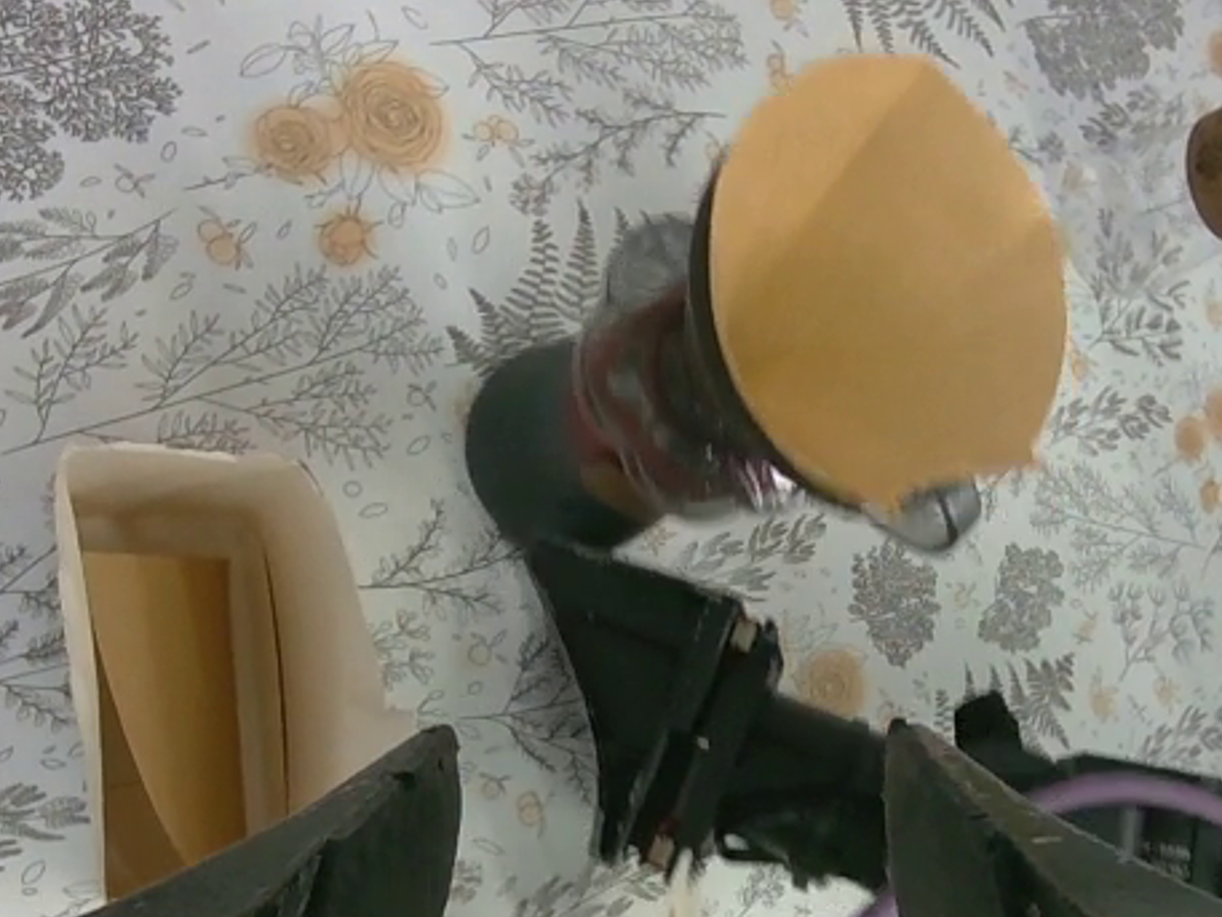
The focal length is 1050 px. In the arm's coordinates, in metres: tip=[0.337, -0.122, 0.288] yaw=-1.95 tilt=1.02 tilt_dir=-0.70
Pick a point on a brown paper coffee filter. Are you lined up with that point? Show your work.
Brown paper coffee filter: at (883, 260)
Spot straight below the gripper: (333, 717)
Offset right in the image ~ 0.089 m
Offset up in the image ~ 0.112 m
Image right, in the arm's axes = (cos(yaw), sin(yaw)) = (cos(-1.95), sin(-1.95)) = (-0.370, -0.929)
Image up, in the arm's axes = (-sin(yaw), cos(yaw)) = (0.929, -0.370)
Move = offset right * image right + offset up * image up = 0.089 * (-0.370, -0.929) + 0.112 * (0.929, -0.370) = (0.071, -0.124) m
Goal = tip + move = (0.337, -0.122) + (0.071, -0.124) = (0.408, -0.246) m
Distance to move = sqrt(0.071**2 + (-0.124)**2) = 0.143 m
Lined up (within 0.02 m)? 0.143 >= 0.02, so no
